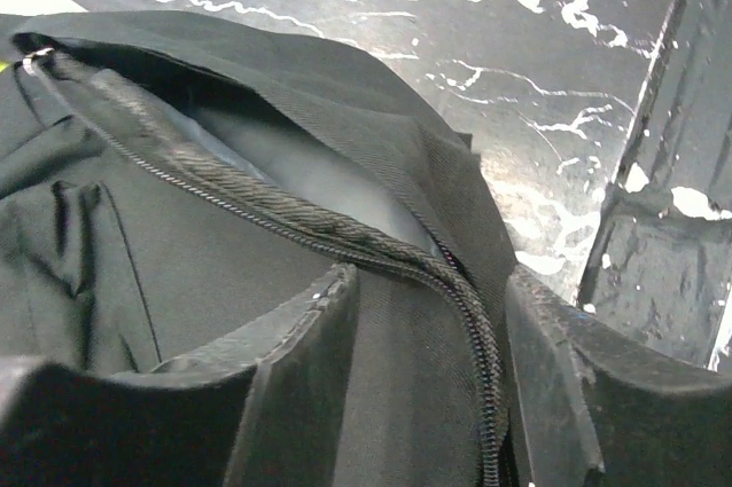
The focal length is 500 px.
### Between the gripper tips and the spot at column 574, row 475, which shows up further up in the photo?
The gripper tips.

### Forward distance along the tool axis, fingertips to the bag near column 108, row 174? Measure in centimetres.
9.7 centimeters.

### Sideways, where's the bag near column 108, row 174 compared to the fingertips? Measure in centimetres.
Left by 16.8 centimeters.

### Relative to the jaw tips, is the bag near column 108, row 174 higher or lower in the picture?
Higher.

